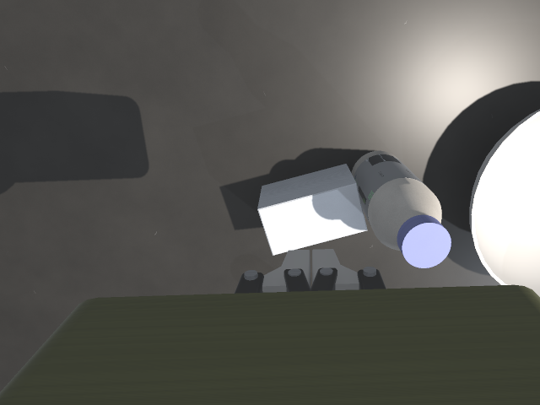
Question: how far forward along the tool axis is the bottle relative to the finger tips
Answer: Approx. 101 millimetres.

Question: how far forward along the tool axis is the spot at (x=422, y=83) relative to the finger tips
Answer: Approx. 229 millimetres.

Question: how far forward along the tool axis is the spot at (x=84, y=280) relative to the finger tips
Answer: Approx. 210 millimetres.

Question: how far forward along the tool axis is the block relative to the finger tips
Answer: Approx. 159 millimetres.

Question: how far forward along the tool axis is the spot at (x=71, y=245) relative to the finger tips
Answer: Approx. 210 millimetres.

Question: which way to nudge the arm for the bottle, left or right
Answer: The answer is right.

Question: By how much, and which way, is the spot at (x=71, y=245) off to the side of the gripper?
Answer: About 222 millimetres left.

